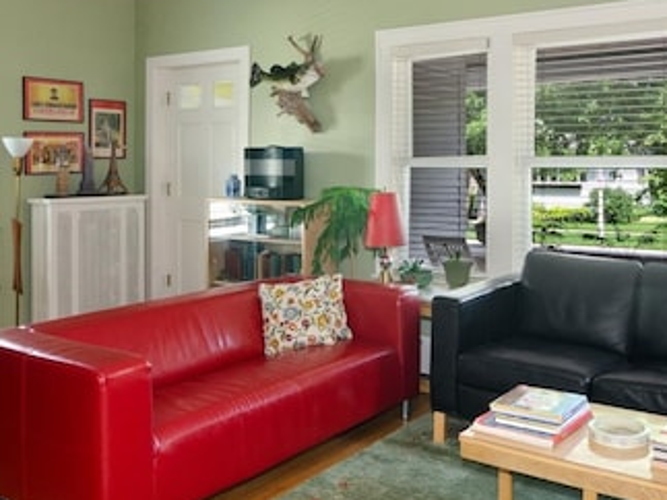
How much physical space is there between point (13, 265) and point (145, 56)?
1886 millimetres

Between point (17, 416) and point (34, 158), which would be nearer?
point (17, 416)

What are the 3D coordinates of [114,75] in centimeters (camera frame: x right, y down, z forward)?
(-172, -140, 620)

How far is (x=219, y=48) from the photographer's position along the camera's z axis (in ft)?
18.6

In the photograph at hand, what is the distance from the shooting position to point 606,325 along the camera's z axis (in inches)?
136

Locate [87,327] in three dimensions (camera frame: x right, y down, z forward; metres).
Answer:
(-0.96, 0.30, 3.17)

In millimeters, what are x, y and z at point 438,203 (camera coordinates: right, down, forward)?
(666, -293, 4691)

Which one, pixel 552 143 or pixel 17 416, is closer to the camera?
pixel 17 416

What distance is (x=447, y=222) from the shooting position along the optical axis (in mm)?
4663

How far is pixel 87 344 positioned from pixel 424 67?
268cm

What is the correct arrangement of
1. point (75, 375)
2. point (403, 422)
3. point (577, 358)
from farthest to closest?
point (403, 422), point (577, 358), point (75, 375)

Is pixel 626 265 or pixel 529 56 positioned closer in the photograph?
pixel 626 265

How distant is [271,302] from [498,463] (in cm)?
162

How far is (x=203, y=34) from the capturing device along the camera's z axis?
19.0 feet

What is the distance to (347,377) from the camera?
345 cm

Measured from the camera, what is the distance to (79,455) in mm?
2568

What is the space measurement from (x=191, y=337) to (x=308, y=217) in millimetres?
1523

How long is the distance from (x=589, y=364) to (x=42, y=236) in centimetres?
401

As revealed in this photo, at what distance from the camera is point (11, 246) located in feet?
18.8

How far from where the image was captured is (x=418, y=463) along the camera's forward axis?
328 centimetres

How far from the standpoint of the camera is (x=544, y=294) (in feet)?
12.2

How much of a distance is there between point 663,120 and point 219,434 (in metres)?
2.67

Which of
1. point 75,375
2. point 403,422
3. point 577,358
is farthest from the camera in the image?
point 403,422
